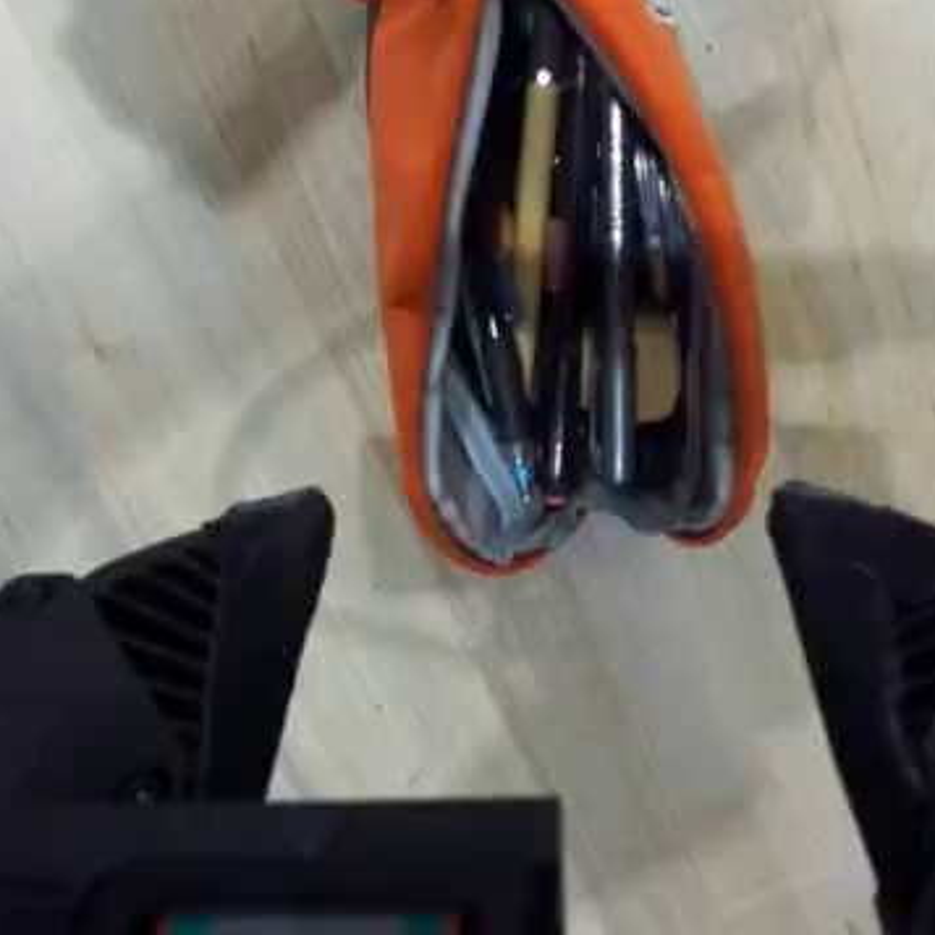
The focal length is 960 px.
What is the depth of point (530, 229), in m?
0.291
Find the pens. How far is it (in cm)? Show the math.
Pixel: (582, 229)
Edges: (556, 504), (573, 48)
Apparent size = √((573 − 556)² + (504 − 48)²) = 456 px
Actual size ≈ 13.7 cm
Depth = focal length × actual size ÷ apparent size = 960 × 13.7 ÷ 456 = 28.8 cm
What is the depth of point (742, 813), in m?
0.383
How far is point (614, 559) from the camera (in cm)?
35.9
